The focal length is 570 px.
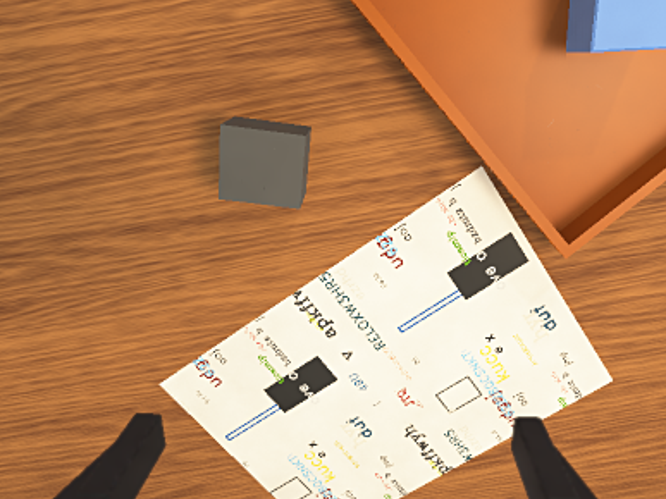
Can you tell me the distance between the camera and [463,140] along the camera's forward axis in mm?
385

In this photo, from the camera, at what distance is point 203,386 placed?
0.455 metres

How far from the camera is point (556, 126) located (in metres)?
0.376

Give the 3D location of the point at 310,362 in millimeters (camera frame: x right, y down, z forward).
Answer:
(-17, 89, 444)

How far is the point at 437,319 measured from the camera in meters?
0.427

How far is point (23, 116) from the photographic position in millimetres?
395

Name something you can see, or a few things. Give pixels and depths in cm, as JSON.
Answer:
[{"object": "block", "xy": [264, 162], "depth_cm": 35.3}, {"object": "cube", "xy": [623, 4], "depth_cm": 31.1}, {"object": "tray", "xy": [511, 30], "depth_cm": 35.9}]

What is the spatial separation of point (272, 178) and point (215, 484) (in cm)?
28.7

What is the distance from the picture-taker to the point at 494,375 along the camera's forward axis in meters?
0.441

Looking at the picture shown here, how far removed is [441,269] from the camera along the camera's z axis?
1.360ft

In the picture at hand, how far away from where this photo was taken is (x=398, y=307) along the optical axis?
0.426 m

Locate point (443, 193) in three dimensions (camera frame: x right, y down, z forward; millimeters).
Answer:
(77, -38, 397)
